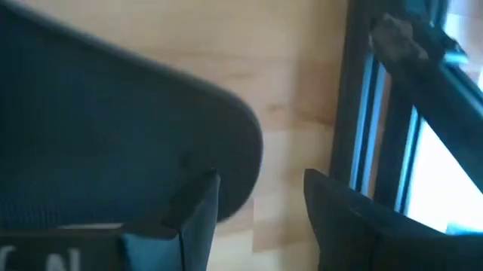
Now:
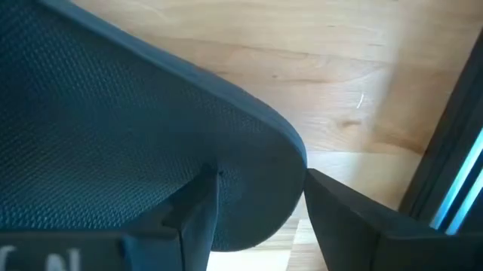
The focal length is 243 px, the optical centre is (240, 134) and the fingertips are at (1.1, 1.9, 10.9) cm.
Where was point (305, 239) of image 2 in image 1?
[262, 217]
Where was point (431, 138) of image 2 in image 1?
[336, 112]
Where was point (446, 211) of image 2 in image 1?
[357, 169]
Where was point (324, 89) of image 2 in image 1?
[253, 82]
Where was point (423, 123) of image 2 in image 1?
[327, 102]
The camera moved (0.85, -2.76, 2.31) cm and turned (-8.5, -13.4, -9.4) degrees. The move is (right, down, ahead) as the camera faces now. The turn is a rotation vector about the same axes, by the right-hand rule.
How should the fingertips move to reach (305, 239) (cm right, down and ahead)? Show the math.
Match in image 1: (262, 217)
Lens distortion: small
Corrected for the turn = (262, 217) rotated by (8.5, 13.4, 9.4) degrees = (308, 188)
Disparity in y = 188 − 239 = -51 px
Pixels from centre = 188 − 134 = 54 px
Depth = (focal length × move down − pixels from centre × move ahead) ÷ disparity = (243 × (-2.76) − 54 × 2.31) ÷ (-51) = (-670.68 − 124.74) ÷ (-51) = -795.42 ÷ (-51) = 15.6 cm
Right of the camera = (x − centre x) × depth ÷ focal length = (305 − 240) × 15.6 ÷ 243 = 4.2 cm
Down from the camera = (y − centre y) × depth ÷ focal length = (239 − 134) × 15.6 ÷ 243 = 6.7 cm
Offset = (right, down, depth) − fingertips = (4.2, 6.7, 15.6) − (1.1, 1.9, 10.9) = (3.1, 4.8, 4.7) cm
If I closed now, would that point be between the fingertips? no
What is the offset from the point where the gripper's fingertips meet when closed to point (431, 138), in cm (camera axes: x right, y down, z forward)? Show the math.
Match in image 1: (336, 112)
Lens distortion: small
Corrected for the turn = (336, 112) rotated by (8.5, 13.4, 9.4) degrees = (419, 93)
Disparity in y = 93 − 138 = -45 px
Pixels from centre = 93 − 134 = -41 px
Depth = (focal length × move down − pixels from centre × move ahead) ÷ disparity = (243 × (-2.76) − (-41) × 2.31) ÷ (-45) = (-670.68 − (-94.71)) ÷ (-45) = -575.97 ÷ (-45) = 12.8 cm
Right of the camera = (x − centre x) × depth ÷ focal length = (431 − 240) × 12.8 ÷ 243 = 10.1 cm
Down from the camera = (y − centre y) × depth ÷ focal length = (138 − 134) × 12.8 ÷ 243 = 0.2 cm
Offset = (right, down, depth) − fingertips = (10.1, 0.2, 12.8) − (1.1, 1.9, 10.9) = (9.0, -1.7, 1.9) cm
If I closed now, would that point be between the fingertips? no
